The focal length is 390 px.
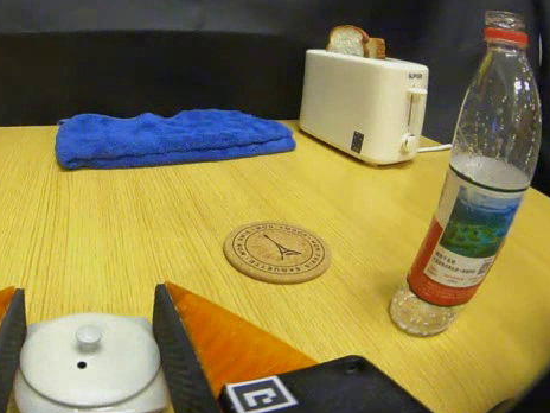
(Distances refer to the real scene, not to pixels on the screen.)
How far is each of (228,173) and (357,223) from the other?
18.2 cm

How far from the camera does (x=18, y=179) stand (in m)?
0.355

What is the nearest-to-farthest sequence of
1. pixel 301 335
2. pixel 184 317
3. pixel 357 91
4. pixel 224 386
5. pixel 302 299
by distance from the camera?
pixel 224 386 < pixel 184 317 < pixel 301 335 < pixel 302 299 < pixel 357 91

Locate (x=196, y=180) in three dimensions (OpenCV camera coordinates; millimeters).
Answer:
(-93, -34, 441)

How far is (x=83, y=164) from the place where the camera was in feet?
1.359

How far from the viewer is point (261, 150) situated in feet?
1.796

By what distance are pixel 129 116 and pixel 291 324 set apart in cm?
50.4

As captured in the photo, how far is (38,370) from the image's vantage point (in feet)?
0.323

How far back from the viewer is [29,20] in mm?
436

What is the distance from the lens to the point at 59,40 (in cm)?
47.3

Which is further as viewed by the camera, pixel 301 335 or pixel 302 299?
pixel 302 299

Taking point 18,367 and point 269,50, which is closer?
point 18,367

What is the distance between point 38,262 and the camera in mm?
242

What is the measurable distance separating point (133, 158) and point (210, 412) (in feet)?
1.389

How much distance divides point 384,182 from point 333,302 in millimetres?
273

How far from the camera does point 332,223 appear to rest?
0.379 m

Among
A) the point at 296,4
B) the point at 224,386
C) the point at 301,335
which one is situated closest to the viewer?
the point at 224,386

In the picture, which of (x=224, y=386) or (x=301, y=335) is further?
(x=301, y=335)

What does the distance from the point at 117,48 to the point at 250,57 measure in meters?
0.232

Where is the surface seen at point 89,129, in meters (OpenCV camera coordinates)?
(-0.256, -0.121, 0.472)

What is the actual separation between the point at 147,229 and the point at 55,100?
0.387 metres

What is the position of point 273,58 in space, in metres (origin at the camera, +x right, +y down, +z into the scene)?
(0.013, -0.288, 0.635)

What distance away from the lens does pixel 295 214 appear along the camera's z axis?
1.282ft
